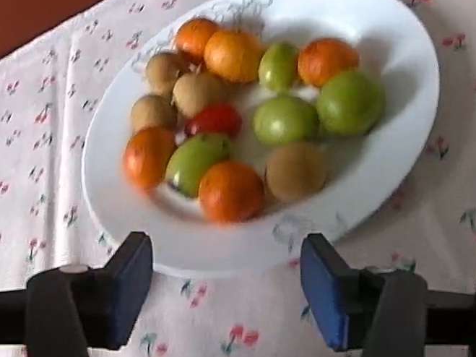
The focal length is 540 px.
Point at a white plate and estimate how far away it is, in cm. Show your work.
Location: (412, 37)
Endpoints: (85, 202), (434, 49)
Size in pixels = sqrt((434 - 85)^2 + (202 - 49)^2) = 381 px
Actual size: about 20.0 cm
Depth = focal length * actual size / size in pixels = 540 * 20.0 / 381 = 28.3 cm
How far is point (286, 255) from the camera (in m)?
0.22
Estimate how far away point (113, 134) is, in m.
0.32
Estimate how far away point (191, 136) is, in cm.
28.0
